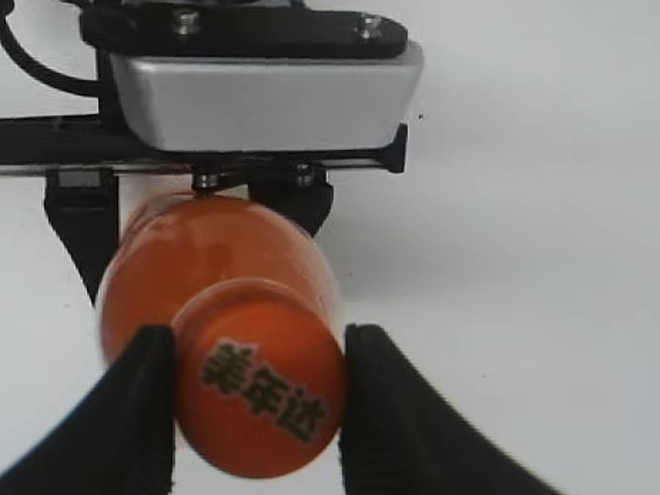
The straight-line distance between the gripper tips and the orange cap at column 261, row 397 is 1.4 cm.
